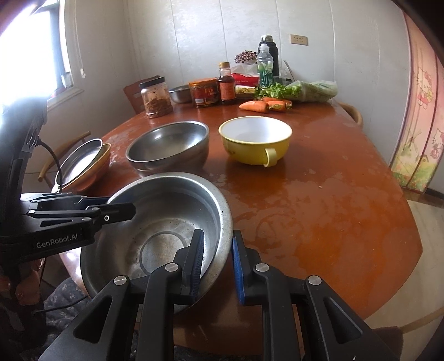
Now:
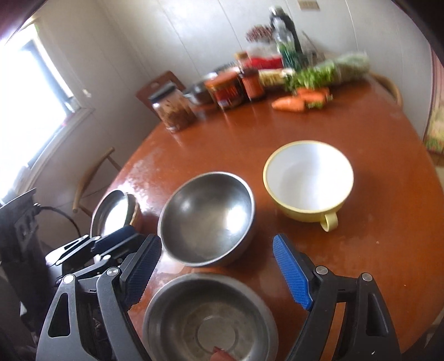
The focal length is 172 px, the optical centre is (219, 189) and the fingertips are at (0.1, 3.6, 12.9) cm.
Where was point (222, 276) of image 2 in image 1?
[176, 173]
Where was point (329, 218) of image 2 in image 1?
[269, 151]
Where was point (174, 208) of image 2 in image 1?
[142, 139]
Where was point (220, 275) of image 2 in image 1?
[174, 172]
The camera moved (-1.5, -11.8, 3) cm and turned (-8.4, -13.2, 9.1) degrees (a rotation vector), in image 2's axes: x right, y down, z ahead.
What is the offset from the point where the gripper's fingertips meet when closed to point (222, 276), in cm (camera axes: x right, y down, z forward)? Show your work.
Match in image 1: (176, 173)
Lens distortion: small
With the camera's turn undone = (176, 173) rotated by (8.4, 13.2, -9.1) degrees = (212, 152)
Parallax in y = 152 - 276 = -124 px
Pixels from centre = 152 - 189 = -37 px
Depth = (focal length × move down - pixels from centre × move ahead) / parallax = (172 × (-11.8) - (-37) × 3) / (-124) = (-2029.6 - (-111)) / (-124) = -1918.6 / (-124) = 15.5 cm
Right of the camera ≈ 0.4 cm
Down from the camera ≈ 8.6 cm
Offset = (right, down, depth) - fingertips = (0.4, 8.6, 15.5) - (0.1, 3.6, 12.9) = (0.3, 5.0, 2.6) cm
Would closing now pinch that exact spot? no
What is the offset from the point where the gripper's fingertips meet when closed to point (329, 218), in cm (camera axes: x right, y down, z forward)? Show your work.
Match in image 1: (269, 151)
Lens distortion: too large to triangulate
Estimated depth ≈ 14.5 cm
Right of the camera ≈ 11.1 cm
Down from the camera ≈ 2.8 cm
Offset = (right, down, depth) - fingertips = (11.1, 2.8, 14.5) - (0.1, 3.6, 12.9) = (11.0, -0.8, 1.6) cm
Would closing now pinch that exact spot? no
